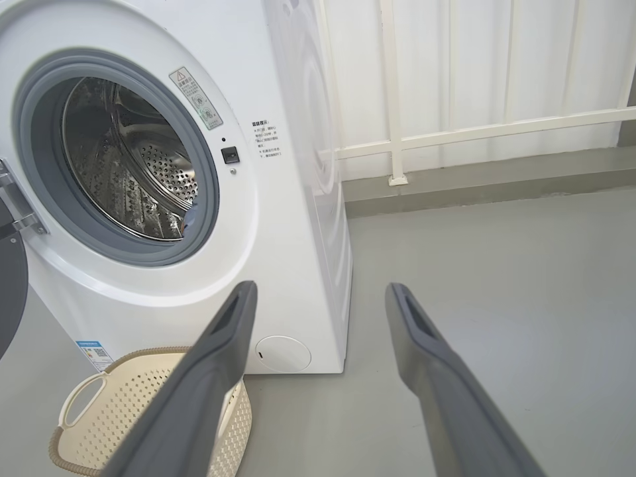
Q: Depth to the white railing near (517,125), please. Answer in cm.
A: 111 centimetres
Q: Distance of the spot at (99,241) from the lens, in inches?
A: 22 inches
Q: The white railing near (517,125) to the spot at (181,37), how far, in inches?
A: 45 inches
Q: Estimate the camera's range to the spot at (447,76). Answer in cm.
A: 108 centimetres
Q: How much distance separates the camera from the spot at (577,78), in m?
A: 1.05 metres
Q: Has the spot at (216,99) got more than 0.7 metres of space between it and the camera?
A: No
